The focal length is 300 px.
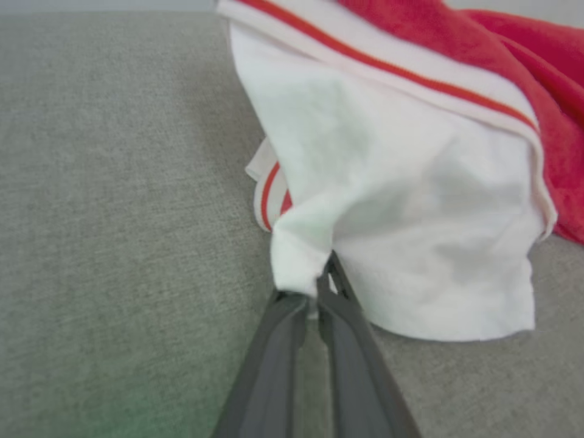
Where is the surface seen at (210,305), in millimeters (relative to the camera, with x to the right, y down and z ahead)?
(-27, 29, 97)

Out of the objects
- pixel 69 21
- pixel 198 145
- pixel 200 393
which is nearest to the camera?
pixel 200 393

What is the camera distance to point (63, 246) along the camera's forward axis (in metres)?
0.101

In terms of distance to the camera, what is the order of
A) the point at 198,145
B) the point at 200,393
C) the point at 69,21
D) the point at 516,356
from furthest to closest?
the point at 69,21
the point at 198,145
the point at 516,356
the point at 200,393

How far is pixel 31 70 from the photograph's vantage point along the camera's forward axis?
0.154m

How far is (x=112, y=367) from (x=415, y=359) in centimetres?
9.6

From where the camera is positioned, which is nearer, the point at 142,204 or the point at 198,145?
the point at 142,204

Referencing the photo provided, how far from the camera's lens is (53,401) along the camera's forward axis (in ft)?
0.253

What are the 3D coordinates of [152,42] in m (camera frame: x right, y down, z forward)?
(-0.086, -0.109, 0.188)

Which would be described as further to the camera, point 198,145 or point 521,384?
point 198,145

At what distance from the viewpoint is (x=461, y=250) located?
0.097 m

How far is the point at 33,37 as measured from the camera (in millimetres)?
176

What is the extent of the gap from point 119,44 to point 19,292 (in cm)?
15.7

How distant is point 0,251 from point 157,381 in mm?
69

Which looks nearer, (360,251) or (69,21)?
(360,251)

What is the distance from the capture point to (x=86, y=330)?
8.8 centimetres

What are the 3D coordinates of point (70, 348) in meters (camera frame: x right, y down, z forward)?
(-0.064, 0.038, 0.085)

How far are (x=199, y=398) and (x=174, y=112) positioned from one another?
12.6 cm

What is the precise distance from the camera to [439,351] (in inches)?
3.98

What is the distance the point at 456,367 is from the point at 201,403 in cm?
8.6

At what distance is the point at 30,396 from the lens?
0.077 meters

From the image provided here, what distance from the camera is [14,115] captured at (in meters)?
0.133

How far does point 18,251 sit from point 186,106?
0.094 m
